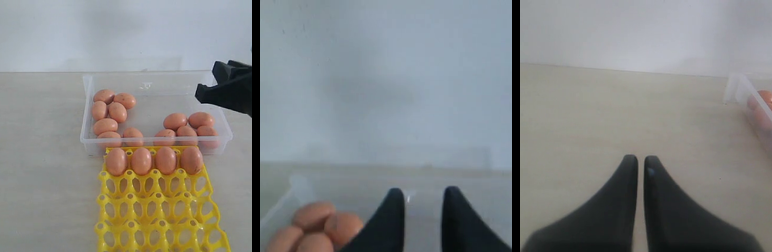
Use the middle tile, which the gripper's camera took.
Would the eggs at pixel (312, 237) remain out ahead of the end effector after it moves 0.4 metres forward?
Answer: nope
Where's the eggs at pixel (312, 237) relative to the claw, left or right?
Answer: Left, as far as I can tell.
